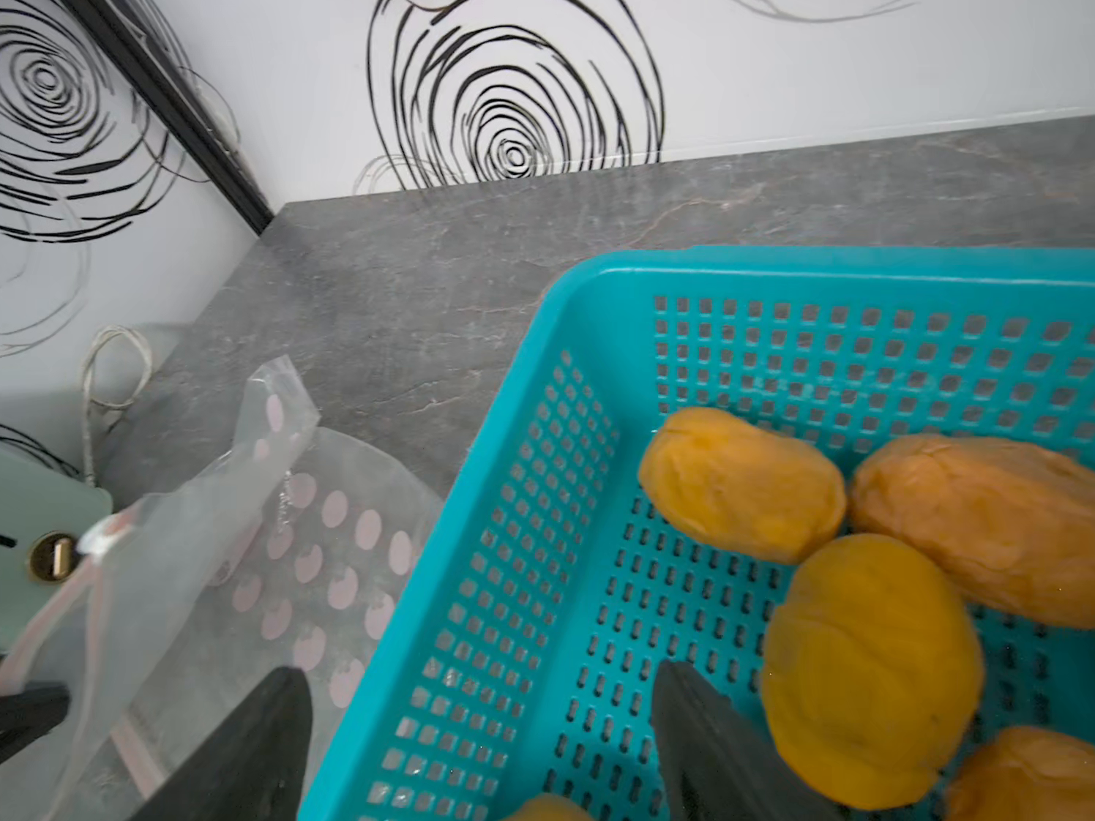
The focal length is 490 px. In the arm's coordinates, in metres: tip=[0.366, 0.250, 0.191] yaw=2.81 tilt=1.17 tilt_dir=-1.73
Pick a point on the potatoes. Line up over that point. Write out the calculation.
Potatoes: at (870, 669)
Going straight down, the gripper lands at: (627, 768)
Gap right in the image ≈ 0.091 m
Gap up in the image ≈ 0.019 m
Image right, in the arm's axes = (cos(yaw), sin(yaw)) = (cos(2.81), sin(2.81)) = (-0.946, 0.326)
Image up, in the arm's axes = (-sin(yaw), cos(yaw)) = (-0.326, -0.946)
Move = gap right × image right + gap up × image up = 0.091 × (-0.946, 0.326) + 0.019 × (-0.326, -0.946) = (-0.092, 0.012) m
New position = tip + move = (0.366, 0.250) + (-0.092, 0.012) = (0.274, 0.262) m
Length of the move = √((-0.092)² + 0.012²) = 0.093 m
Already lined up (within 0.02 m)? 0.093 ≥ 0.02, so no
